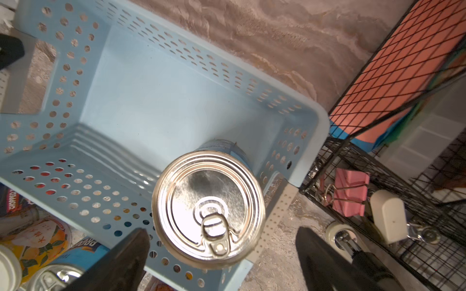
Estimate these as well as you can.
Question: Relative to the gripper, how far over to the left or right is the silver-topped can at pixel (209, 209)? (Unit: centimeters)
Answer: Left by 1.2 centimeters

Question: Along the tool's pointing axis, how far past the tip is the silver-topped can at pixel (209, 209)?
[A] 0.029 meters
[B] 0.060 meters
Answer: A

